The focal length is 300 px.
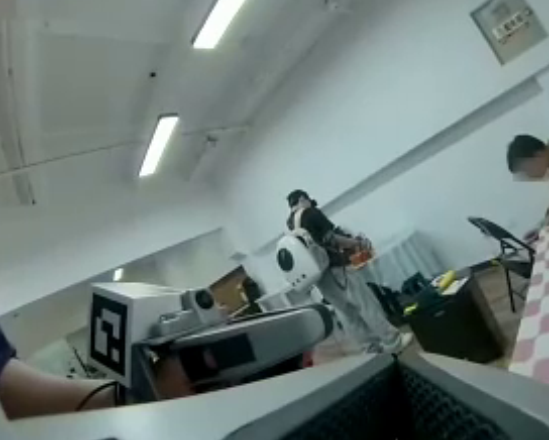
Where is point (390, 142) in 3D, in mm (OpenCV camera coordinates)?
(1146, -807, 2908)

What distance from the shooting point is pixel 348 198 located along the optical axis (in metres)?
3.635

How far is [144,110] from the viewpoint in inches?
149.27

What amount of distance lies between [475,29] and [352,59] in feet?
4.362

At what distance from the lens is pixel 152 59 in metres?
3.070

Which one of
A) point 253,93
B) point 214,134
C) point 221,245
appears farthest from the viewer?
point 221,245

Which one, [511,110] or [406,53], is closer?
[511,110]

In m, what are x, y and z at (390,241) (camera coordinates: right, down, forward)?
(1.298, 0.257, 3.323)

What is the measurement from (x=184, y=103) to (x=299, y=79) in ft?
4.660

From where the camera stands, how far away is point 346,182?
11.514 ft

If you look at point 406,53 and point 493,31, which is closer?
point 493,31

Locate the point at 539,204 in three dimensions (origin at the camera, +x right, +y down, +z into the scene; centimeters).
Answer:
(226.7, -11.3, 197.1)

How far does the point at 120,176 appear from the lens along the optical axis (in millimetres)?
4972

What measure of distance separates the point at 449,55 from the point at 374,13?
3.073ft

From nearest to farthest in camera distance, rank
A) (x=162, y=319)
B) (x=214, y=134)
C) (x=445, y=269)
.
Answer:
(x=162, y=319) < (x=445, y=269) < (x=214, y=134)

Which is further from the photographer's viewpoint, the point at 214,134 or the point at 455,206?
the point at 214,134

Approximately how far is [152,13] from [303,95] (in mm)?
1857

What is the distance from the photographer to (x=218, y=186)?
567.9 centimetres

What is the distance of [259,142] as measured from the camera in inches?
175.85

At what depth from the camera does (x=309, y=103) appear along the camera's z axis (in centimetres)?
354.3

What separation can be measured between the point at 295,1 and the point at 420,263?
2.882m

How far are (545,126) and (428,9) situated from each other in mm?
1529

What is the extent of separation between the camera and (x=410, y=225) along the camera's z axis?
3078mm
